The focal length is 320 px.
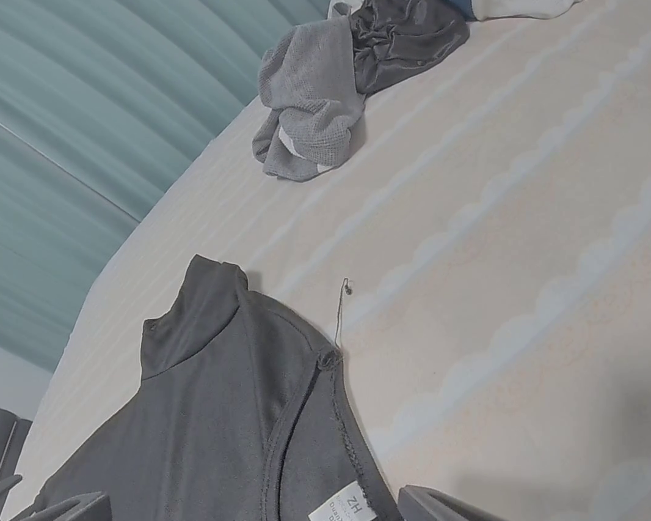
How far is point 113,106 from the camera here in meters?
1.212

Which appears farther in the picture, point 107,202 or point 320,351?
point 107,202

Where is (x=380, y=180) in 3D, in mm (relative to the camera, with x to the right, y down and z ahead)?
(48, -68, 278)

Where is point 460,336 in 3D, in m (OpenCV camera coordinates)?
(0.068, 0.035, 0.154)

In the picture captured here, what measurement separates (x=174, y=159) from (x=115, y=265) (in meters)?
0.622

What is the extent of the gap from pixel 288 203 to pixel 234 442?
0.834ft

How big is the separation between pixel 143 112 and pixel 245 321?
1.478 m

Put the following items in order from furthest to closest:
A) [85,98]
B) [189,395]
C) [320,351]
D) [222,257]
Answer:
1. [85,98]
2. [222,257]
3. [189,395]
4. [320,351]

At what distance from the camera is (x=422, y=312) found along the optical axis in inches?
6.91

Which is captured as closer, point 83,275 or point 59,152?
point 59,152

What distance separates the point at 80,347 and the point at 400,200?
0.916 metres

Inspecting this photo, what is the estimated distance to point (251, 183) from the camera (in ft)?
1.594

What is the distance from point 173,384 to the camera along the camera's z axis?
261 mm

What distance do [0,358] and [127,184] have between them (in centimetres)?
179.9

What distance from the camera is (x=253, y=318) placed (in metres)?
0.236

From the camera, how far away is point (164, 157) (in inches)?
55.39

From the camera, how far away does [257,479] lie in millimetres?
152

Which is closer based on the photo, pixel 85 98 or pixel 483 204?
pixel 483 204

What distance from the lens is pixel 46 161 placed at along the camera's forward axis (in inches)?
47.23

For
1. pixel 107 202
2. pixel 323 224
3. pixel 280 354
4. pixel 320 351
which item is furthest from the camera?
pixel 107 202

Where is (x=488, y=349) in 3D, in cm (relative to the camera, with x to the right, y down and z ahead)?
(7.8, 3.8, 14.2)

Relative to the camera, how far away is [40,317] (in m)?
1.598

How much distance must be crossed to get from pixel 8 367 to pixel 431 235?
9.346 feet
